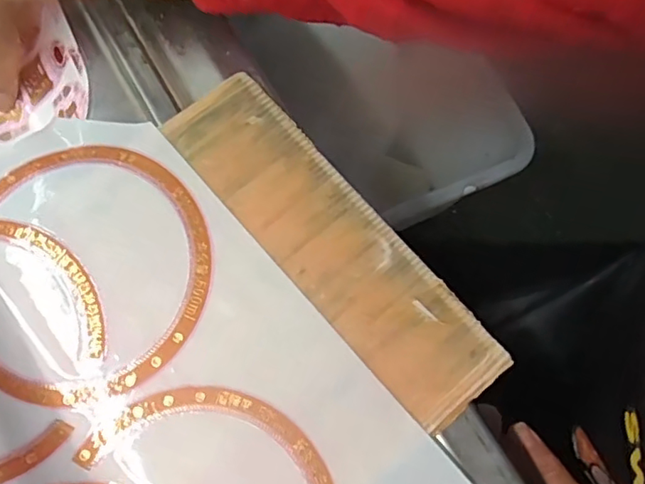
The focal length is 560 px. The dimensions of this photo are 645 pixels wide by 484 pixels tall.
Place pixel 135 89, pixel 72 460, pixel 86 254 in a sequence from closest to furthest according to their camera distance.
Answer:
pixel 72 460 < pixel 86 254 < pixel 135 89

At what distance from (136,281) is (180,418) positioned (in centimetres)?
7.7

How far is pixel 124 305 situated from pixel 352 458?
0.141 metres

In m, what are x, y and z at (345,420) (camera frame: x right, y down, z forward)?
(0.012, 0.089, 0.283)

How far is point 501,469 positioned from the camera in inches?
11.23

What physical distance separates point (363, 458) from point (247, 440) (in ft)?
0.189

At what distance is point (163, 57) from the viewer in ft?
1.137

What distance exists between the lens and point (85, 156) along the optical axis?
312 mm

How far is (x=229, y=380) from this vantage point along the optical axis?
0.284m

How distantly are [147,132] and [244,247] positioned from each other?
3.51 inches

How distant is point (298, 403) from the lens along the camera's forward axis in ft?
0.931

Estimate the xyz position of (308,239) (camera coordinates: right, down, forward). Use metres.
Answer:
(-0.008, -0.001, 0.308)

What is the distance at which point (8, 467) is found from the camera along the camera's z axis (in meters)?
0.251

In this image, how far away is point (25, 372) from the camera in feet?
0.911

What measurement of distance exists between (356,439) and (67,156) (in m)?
0.220

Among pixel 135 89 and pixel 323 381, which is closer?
pixel 323 381

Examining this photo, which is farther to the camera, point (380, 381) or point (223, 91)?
point (223, 91)

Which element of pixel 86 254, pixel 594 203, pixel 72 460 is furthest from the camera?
pixel 594 203

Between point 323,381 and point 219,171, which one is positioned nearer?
point 323,381

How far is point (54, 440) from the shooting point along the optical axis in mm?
267

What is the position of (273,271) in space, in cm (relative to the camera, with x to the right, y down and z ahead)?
(-2.6, 1.6, 30.1)

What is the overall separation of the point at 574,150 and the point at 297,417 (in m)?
0.813

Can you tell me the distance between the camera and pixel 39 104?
0.404 metres
